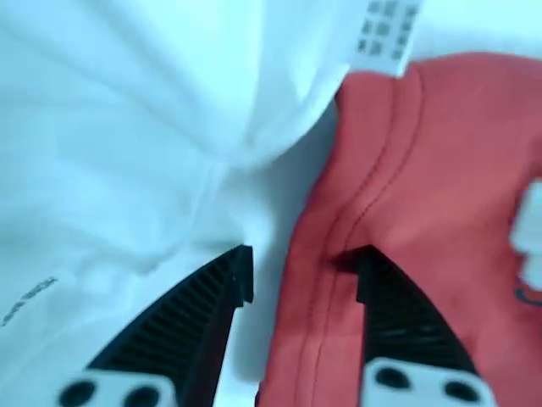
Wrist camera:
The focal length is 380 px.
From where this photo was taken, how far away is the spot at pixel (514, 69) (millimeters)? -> Close to 102 millimeters.
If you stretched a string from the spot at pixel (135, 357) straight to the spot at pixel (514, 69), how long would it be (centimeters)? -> About 11.9 centimeters apart.
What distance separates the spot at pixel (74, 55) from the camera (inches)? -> Around 3.2 inches.
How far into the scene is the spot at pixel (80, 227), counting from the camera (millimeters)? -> The camera is 107 millimeters from the spot at pixel (80, 227).
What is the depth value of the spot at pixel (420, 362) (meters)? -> Estimated at 0.082 meters.
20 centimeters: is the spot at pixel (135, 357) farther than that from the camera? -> No
